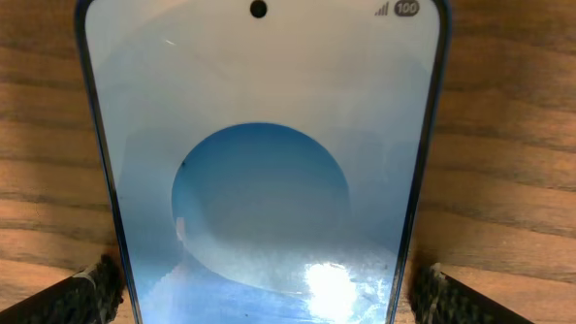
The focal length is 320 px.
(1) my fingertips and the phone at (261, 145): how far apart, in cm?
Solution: It's 4.7 centimetres.
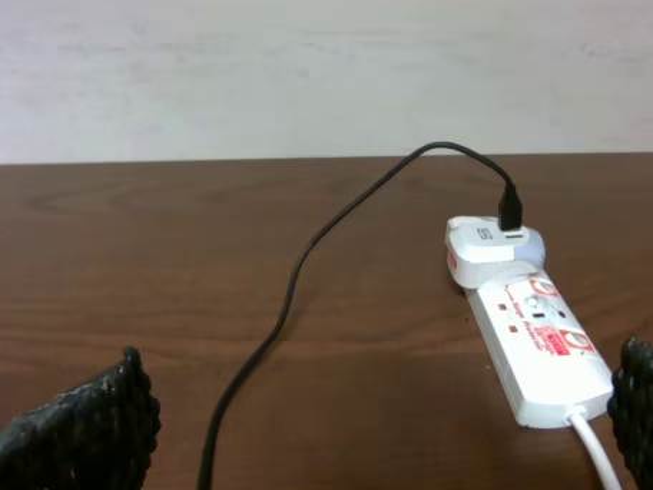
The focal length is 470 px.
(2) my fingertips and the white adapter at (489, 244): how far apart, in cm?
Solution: It's 25.6 centimetres.
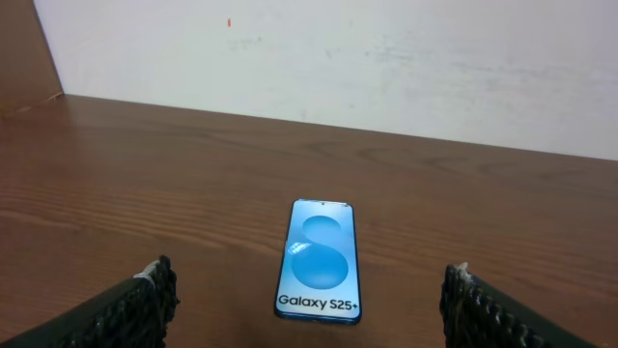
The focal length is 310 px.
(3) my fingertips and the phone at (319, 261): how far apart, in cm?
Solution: It's 22.0 centimetres.
